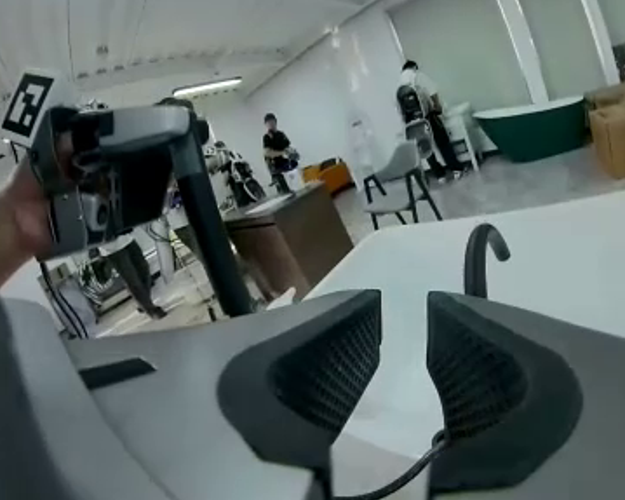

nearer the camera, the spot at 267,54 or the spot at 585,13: the spot at 585,13
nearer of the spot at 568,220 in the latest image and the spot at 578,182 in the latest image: the spot at 568,220 in the latest image
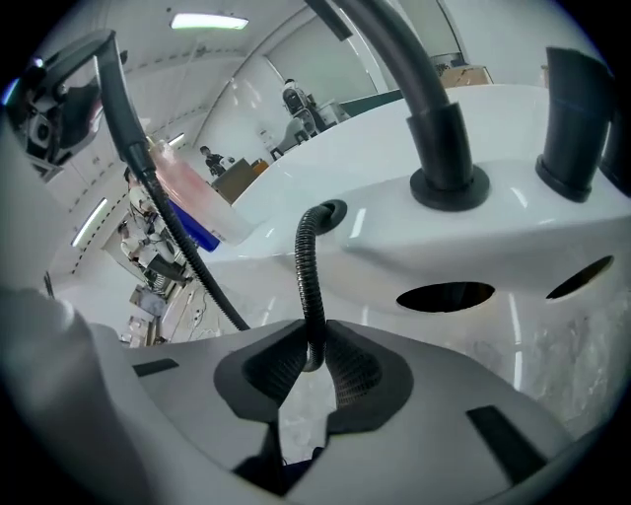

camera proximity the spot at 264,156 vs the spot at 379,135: the spot at 379,135
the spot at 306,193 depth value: 0.84 meters
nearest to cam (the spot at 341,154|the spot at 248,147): the spot at 341,154
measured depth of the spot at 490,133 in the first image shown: 2.27 meters
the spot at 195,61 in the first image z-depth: 3.55 meters
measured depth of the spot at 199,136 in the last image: 3.69 meters
